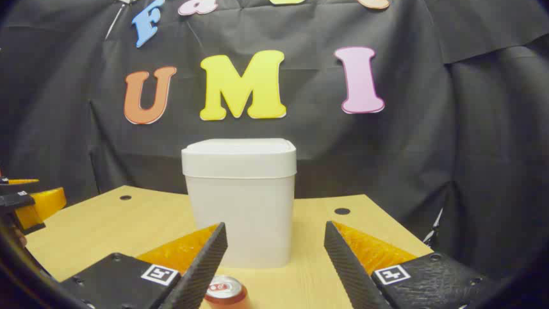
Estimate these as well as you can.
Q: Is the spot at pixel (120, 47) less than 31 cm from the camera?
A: no
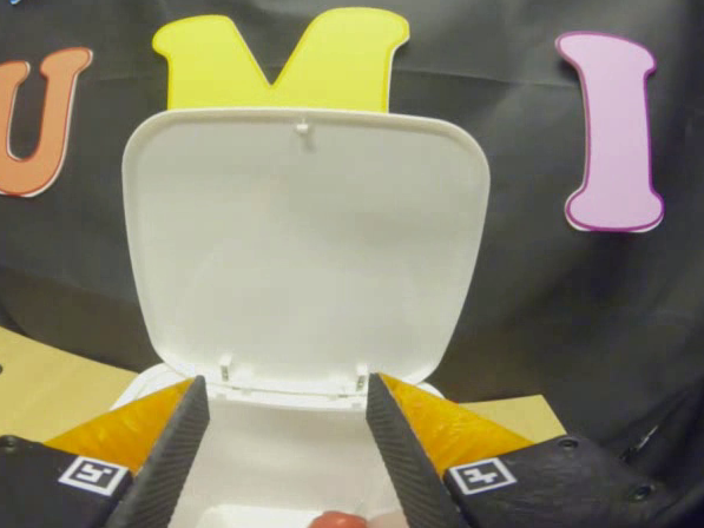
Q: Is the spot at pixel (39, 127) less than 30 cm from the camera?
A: no
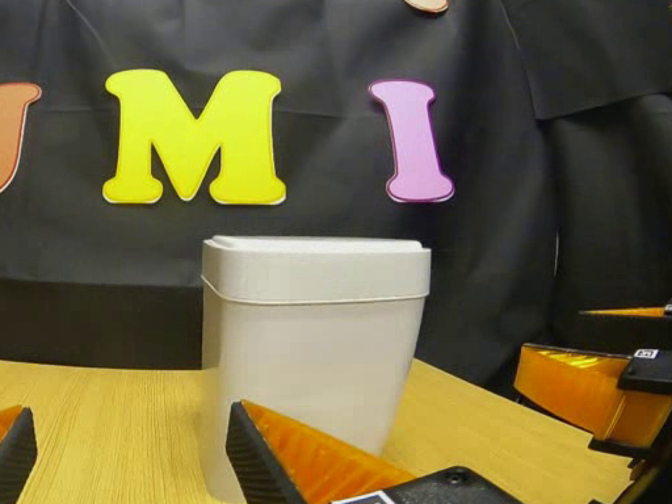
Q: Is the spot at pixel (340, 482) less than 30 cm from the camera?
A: yes
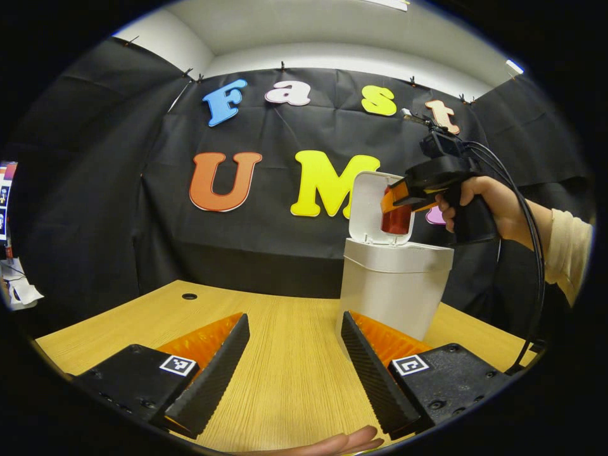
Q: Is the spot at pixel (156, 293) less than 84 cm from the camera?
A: yes
